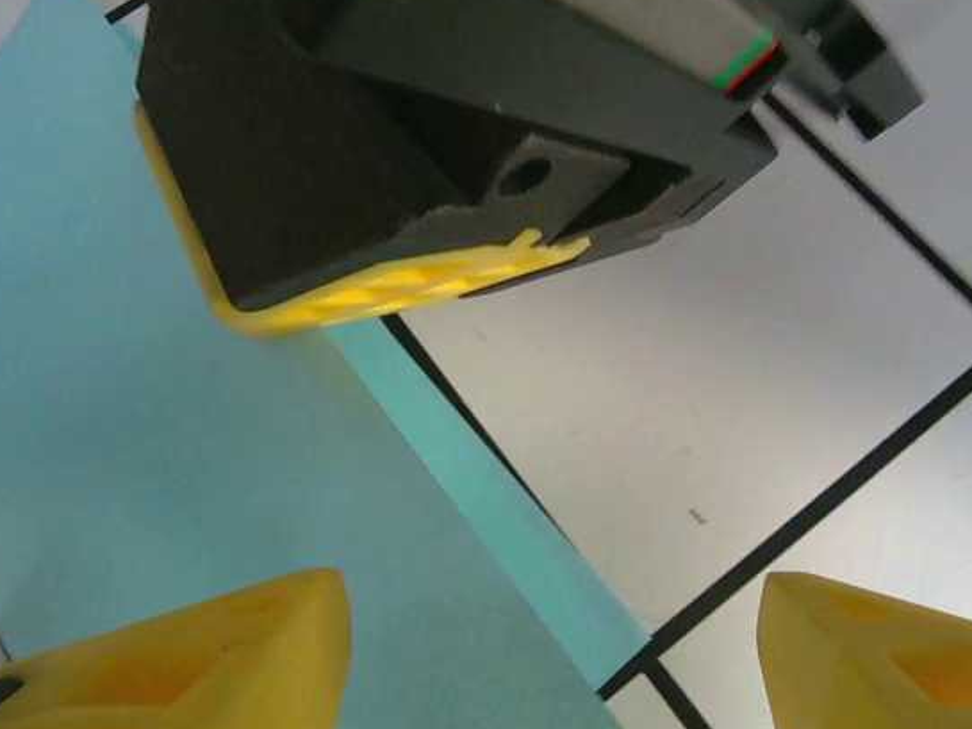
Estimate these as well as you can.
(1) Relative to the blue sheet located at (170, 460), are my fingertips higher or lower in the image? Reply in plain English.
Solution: In the image, the fingertips appear lower than the blue sheet located at (170, 460).
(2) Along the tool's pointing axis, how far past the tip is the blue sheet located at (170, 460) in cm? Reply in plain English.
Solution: Only counting the approach direction, the blue sheet located at (170, 460) is forward of the fingertip plane by 5.4 centimetres.
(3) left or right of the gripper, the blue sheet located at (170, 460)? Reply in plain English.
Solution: With respect to the fingers, the blue sheet located at (170, 460) is located on the left.
